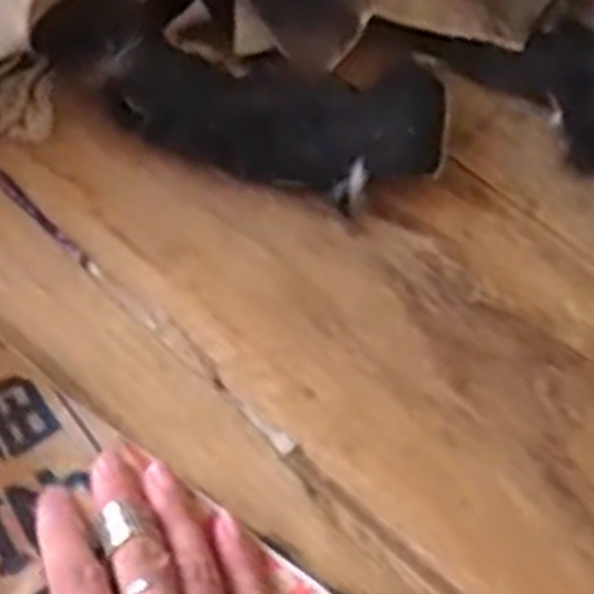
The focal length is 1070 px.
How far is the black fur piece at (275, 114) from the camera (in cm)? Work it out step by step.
Endpoints: (109, 110), (444, 140)
Real size ≈ 15.9 cm
Size in pixels = √((444 - 109)² + (140 - 110)²) = 336 px
Depth = focal length × real size / size in pixels = 1070 × 15.9 / 336 = 50.6 cm
